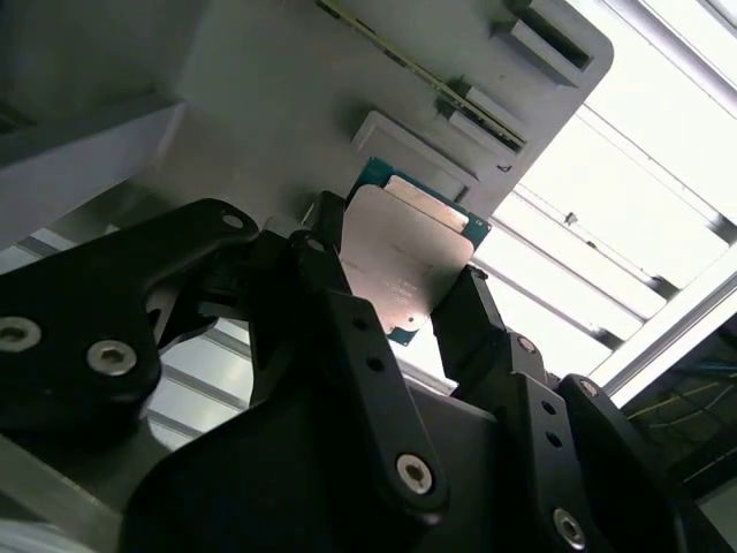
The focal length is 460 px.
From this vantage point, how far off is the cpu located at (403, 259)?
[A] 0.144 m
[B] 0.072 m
A
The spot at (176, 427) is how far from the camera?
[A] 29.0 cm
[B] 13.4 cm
A
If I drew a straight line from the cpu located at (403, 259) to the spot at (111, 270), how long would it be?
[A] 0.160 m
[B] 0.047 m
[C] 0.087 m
C
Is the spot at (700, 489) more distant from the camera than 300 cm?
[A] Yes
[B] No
B
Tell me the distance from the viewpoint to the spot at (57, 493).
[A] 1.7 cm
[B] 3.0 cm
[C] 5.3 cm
C
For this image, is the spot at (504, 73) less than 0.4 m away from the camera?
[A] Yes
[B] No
A
